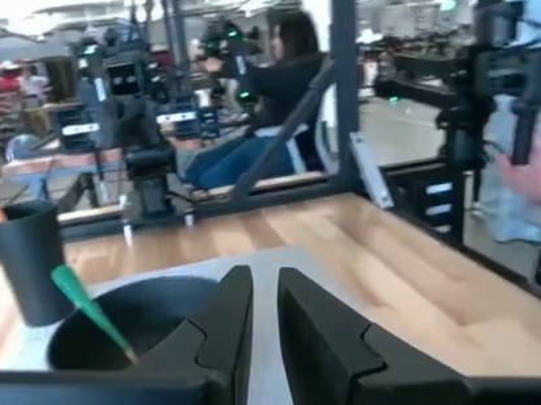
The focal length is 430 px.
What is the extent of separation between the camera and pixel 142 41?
0.568 metres

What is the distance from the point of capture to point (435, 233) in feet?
2.034

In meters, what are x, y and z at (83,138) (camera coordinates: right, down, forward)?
(-0.247, -0.084, 0.544)

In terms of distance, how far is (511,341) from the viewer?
0.395 metres

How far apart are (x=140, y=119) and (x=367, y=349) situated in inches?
20.24

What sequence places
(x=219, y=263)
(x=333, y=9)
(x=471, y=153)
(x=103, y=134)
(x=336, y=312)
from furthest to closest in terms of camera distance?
(x=471, y=153)
(x=333, y=9)
(x=219, y=263)
(x=103, y=134)
(x=336, y=312)

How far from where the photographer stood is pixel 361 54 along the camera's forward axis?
0.763 meters

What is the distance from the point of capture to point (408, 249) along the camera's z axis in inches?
22.93

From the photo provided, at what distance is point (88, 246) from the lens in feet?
2.292

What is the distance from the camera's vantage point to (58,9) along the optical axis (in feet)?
14.246

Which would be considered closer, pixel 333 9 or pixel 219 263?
pixel 219 263

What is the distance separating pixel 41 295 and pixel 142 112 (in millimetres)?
251

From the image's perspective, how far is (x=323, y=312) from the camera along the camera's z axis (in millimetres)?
80

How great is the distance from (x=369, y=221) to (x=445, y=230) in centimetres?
28.6

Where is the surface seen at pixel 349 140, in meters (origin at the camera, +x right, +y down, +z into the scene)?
(0.143, -0.115, 0.807)

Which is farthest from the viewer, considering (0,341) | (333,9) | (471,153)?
(471,153)

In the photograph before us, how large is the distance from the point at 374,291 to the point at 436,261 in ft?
0.354

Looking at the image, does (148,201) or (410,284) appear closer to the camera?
(410,284)

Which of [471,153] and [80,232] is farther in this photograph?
[471,153]

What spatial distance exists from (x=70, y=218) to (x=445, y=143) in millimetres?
758

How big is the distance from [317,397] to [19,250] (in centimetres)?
44.4

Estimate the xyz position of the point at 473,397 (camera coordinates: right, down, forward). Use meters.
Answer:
(0.017, 0.017, 0.037)

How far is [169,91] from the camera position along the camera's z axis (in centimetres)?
56.3
